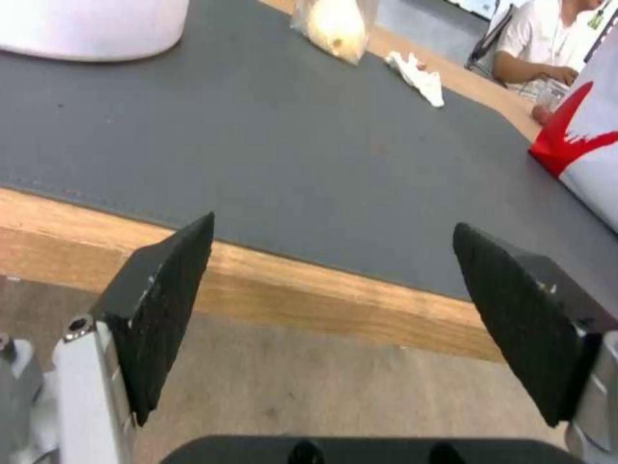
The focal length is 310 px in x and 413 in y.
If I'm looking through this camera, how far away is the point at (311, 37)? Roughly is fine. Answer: The z-distance from the camera to the point at (311, 37) is 38 centimetres.
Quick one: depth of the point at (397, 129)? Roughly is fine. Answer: The point at (397, 129) appears at a camera distance of 30 centimetres.
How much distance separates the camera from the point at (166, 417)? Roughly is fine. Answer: Relative to the camera, the point at (166, 417) sits at a depth of 80 centimetres.
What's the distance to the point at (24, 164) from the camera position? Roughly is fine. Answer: In camera coordinates, the point at (24, 164) has a depth of 13 centimetres.
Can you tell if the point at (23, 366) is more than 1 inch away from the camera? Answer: yes
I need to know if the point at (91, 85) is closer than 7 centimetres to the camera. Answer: no
